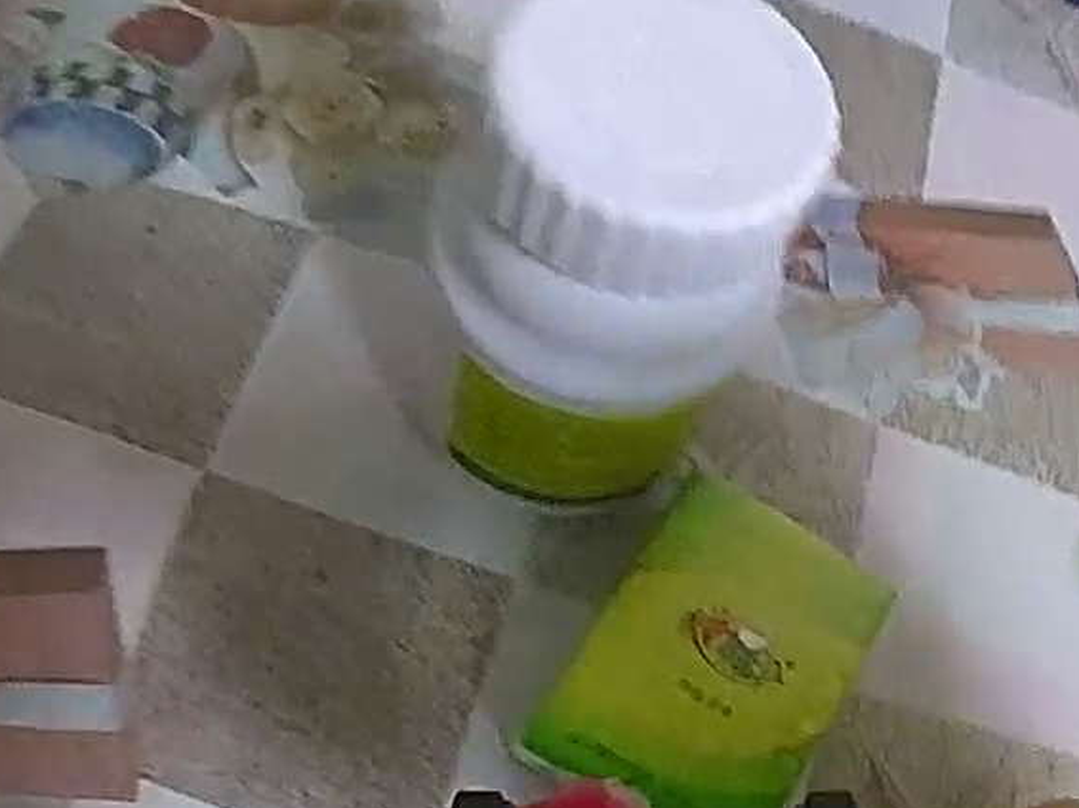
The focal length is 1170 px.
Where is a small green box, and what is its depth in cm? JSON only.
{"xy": [704, 667], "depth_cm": 20.7}
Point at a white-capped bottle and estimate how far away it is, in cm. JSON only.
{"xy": [628, 208], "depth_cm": 14.3}
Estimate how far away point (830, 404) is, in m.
0.259
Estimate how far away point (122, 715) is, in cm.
20.4
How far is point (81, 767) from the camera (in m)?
0.198
